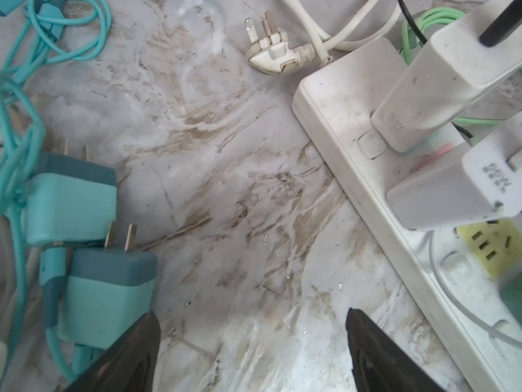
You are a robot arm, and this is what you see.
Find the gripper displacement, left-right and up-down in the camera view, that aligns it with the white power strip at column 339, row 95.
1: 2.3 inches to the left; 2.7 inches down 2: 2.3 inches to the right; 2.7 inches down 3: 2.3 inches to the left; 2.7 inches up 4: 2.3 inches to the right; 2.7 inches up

4

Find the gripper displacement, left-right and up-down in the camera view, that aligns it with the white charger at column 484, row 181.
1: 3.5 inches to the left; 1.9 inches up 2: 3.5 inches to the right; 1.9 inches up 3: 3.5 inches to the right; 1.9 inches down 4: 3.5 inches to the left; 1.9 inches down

2

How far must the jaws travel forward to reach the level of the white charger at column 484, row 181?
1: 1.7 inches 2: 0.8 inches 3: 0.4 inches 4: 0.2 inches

2

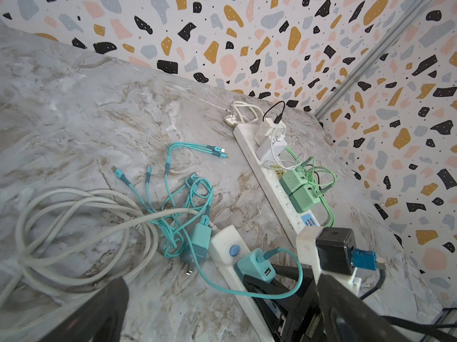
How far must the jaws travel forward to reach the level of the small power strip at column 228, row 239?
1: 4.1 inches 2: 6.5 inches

2

